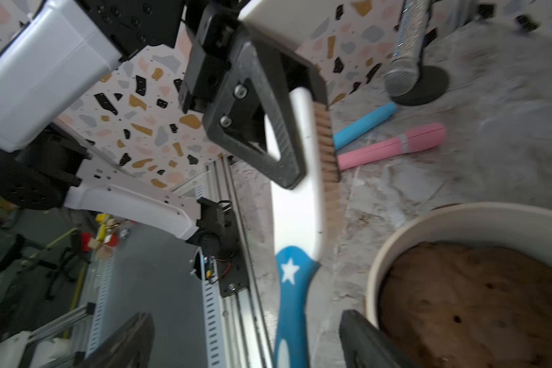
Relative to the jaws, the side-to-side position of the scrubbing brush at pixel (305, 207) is 2.9 centimetres to the right.
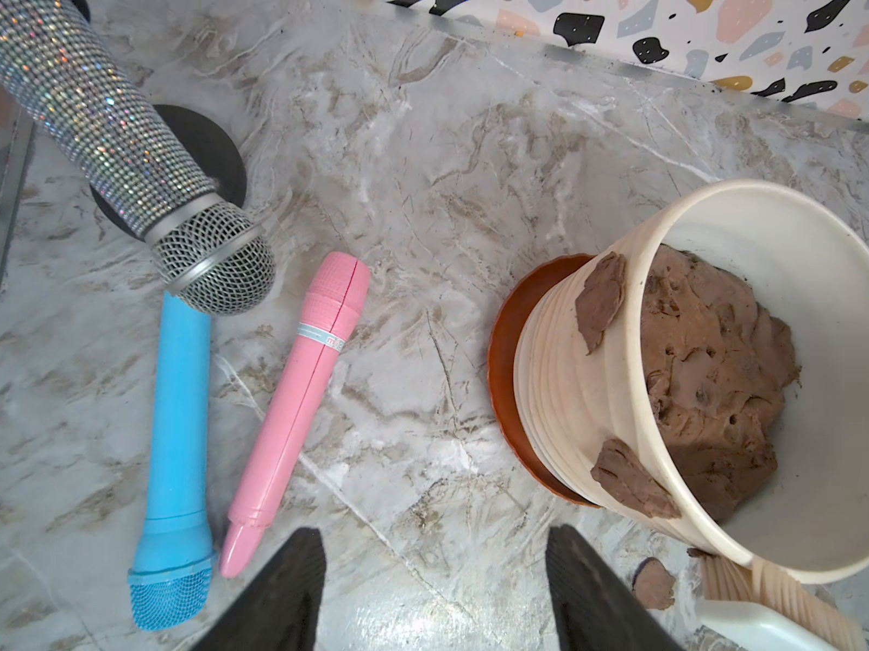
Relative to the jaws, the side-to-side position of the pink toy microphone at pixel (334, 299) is 7.9 centimetres to the left.
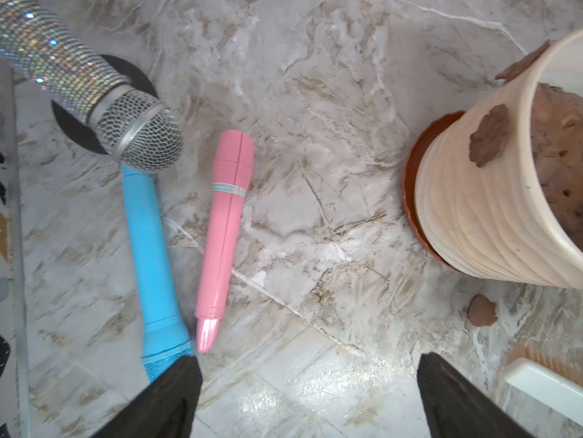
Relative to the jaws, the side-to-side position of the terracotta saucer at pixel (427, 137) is 16.1 centimetres to the right.
